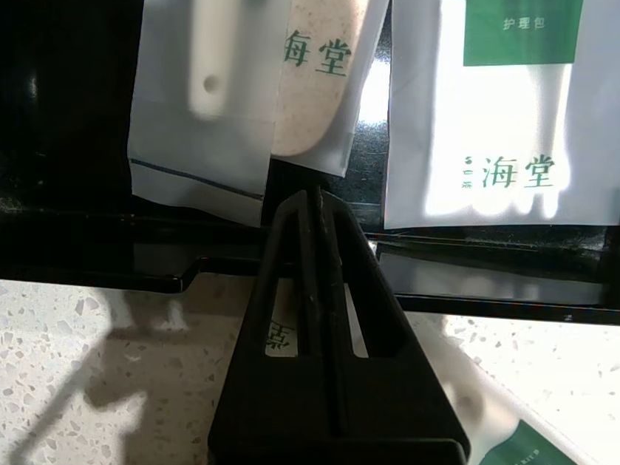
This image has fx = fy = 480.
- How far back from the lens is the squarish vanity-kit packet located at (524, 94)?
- In this image, the depth of the squarish vanity-kit packet located at (524, 94) is roughly 13.1 cm.
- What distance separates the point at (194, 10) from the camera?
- The point at (194, 10) appears at a camera distance of 12.4 cm.
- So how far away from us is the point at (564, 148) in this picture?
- The camera sees the point at (564, 148) at a depth of 13.5 cm.
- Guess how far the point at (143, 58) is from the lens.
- The point at (143, 58) lies at roughly 12.9 cm from the camera.
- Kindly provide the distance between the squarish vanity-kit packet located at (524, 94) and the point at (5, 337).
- The point at (5, 337) lies at a distance from the squarish vanity-kit packet located at (524, 94) of about 18.8 cm.
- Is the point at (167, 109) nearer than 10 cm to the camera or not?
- No
